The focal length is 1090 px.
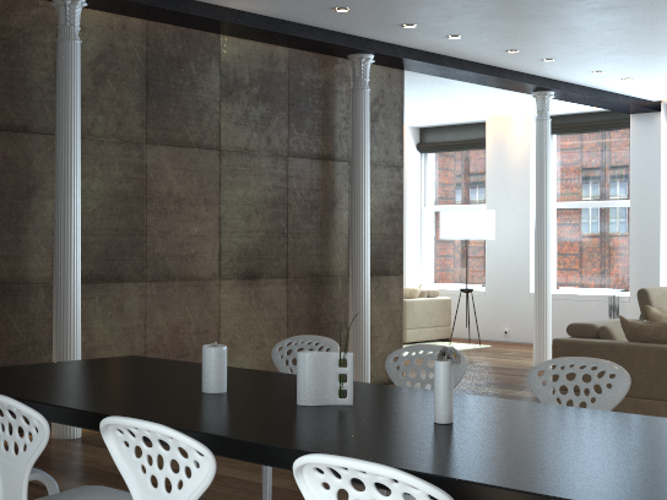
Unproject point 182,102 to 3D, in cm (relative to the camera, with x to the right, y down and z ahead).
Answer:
(-114, -111, 812)

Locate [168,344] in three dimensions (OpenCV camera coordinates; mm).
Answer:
(-1225, 705, 8041)

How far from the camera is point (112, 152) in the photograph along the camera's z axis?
7.65m

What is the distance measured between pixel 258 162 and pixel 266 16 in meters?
1.19

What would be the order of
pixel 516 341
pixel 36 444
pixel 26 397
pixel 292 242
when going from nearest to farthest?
pixel 36 444 → pixel 26 397 → pixel 292 242 → pixel 516 341

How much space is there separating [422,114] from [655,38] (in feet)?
17.7

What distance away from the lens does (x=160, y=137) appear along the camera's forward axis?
314 inches

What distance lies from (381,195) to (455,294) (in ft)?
17.9

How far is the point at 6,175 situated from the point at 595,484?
17.8 feet

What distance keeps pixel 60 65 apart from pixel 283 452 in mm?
4825

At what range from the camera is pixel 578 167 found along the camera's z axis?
46.7 feet

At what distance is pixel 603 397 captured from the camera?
4.10 meters

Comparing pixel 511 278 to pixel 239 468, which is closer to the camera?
pixel 239 468

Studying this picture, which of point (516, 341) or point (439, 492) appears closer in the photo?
point (439, 492)

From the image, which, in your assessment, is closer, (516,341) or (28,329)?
(28,329)

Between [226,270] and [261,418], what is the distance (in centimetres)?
519

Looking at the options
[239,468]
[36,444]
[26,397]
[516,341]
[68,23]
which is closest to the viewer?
[36,444]

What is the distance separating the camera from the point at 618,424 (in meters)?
3.27

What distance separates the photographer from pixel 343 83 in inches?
373

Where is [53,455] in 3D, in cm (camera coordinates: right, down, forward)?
(-168, 123, 648)

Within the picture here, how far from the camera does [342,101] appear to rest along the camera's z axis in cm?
947

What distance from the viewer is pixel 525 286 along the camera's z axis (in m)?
14.3

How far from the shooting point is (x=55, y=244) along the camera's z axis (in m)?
7.06
